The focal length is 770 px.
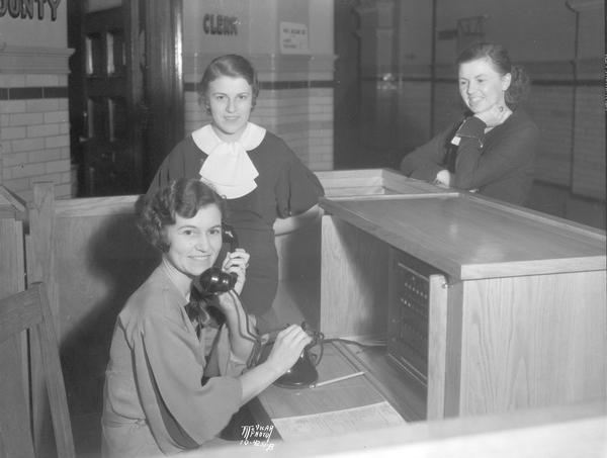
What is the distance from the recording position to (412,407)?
4.16 ft

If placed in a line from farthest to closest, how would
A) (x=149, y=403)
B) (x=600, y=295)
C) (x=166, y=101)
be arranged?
(x=166, y=101) > (x=149, y=403) > (x=600, y=295)

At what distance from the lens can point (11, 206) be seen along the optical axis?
1681mm

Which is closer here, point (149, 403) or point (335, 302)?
point (149, 403)

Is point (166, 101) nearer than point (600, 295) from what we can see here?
No

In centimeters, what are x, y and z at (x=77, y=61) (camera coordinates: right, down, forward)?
(-135, -100, 458)

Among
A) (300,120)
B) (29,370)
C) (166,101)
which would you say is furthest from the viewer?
(300,120)

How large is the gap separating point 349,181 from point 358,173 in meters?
0.04

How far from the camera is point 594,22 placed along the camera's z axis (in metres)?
5.73

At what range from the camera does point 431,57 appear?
8969 millimetres

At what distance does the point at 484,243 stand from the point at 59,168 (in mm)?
2728

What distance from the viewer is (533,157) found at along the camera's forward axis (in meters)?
1.94

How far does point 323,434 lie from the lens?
114 centimetres

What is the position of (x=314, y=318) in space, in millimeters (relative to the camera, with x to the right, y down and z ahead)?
(27, 227, 1944)

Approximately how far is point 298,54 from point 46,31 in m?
1.76

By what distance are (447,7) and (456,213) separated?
7.54m

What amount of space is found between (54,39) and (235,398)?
8.69 ft

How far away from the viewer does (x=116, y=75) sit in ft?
13.5

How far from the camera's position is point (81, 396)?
2107mm

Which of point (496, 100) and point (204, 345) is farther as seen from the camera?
point (496, 100)

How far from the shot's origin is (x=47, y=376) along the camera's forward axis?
1147 millimetres

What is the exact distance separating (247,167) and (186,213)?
1.95 ft

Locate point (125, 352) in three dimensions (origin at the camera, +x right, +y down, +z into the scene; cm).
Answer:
(-28, 19, 120)
